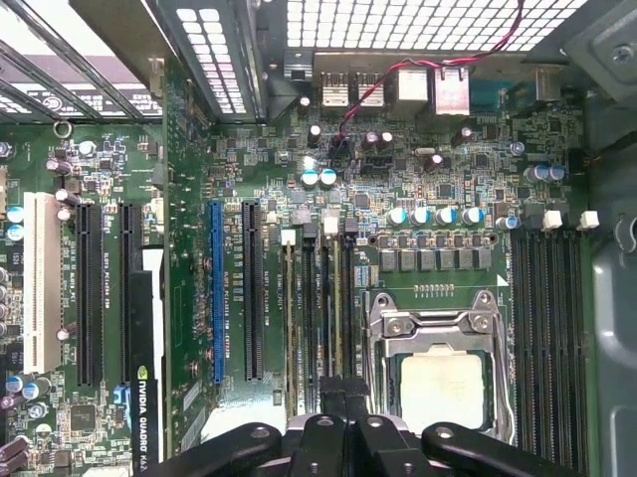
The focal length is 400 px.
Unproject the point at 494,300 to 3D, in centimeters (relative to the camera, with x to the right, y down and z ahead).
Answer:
(9.5, 3.0, 21.1)

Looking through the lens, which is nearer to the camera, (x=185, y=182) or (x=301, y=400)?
(x=185, y=182)

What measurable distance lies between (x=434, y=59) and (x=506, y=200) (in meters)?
0.09

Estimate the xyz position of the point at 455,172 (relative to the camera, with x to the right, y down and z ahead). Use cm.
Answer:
(7.5, -3.9, 21.4)

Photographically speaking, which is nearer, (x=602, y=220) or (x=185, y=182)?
(x=185, y=182)

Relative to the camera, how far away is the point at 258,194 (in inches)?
8.14

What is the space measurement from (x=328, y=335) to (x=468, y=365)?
74 mm

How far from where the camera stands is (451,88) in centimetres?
18.5

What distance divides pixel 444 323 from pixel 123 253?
0.17 metres

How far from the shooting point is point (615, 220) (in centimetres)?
20.4

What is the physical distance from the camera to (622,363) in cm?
20.3

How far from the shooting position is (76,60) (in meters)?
0.14

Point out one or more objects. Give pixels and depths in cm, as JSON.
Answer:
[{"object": "square CPU socket", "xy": [443, 382], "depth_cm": 20.2}]

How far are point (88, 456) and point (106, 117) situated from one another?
0.17 metres

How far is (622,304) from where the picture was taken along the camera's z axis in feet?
0.68

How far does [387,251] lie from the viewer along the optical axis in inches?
8.05

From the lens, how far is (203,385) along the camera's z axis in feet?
0.56
